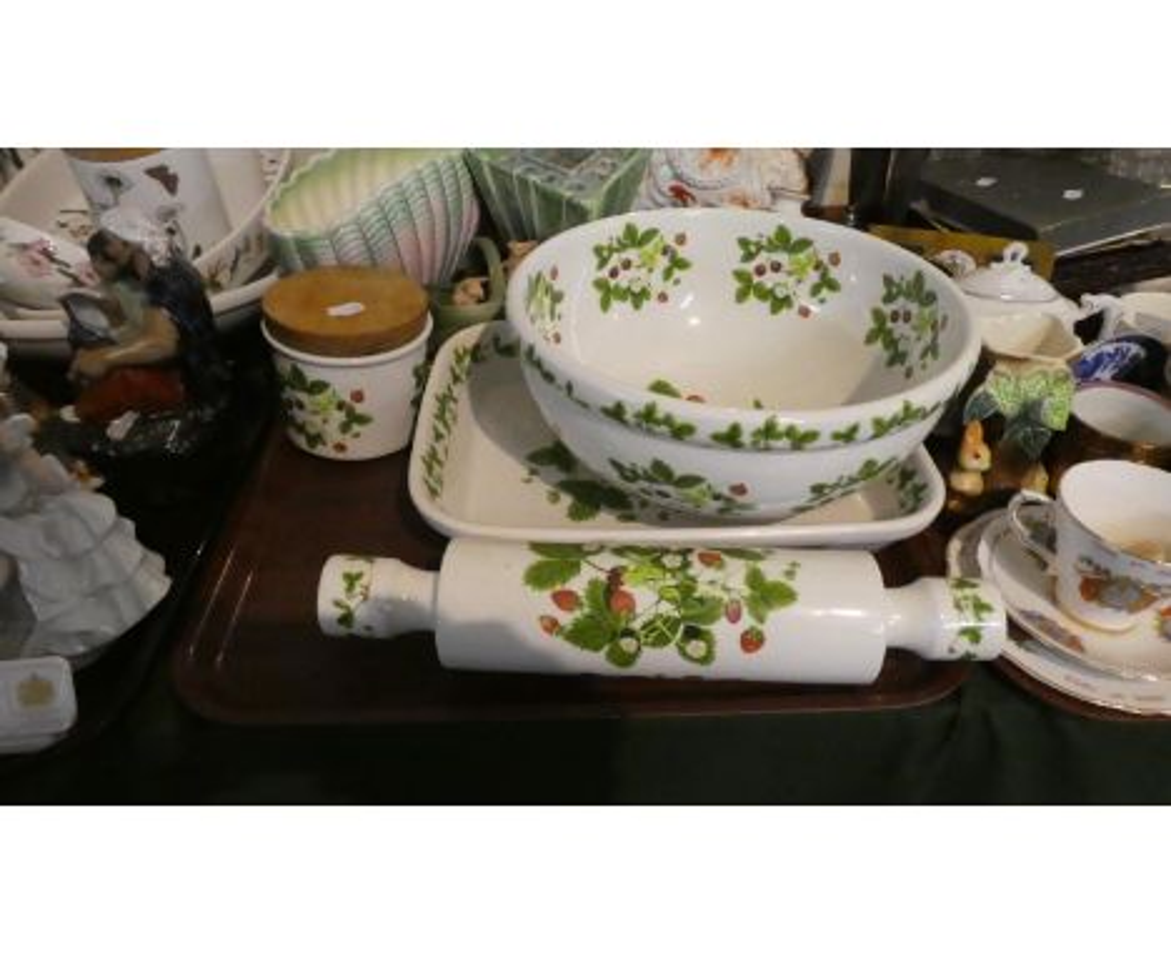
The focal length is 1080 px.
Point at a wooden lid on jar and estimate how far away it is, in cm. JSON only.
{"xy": [346, 311], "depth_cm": 68.7}
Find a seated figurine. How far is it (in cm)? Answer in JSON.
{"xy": [143, 336], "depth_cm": 67.2}
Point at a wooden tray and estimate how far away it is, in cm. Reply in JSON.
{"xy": [406, 676], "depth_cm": 59.6}
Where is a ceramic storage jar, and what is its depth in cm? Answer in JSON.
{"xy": [349, 359], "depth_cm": 67.8}
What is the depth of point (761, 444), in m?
0.563
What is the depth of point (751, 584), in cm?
57.0
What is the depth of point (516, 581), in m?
0.569
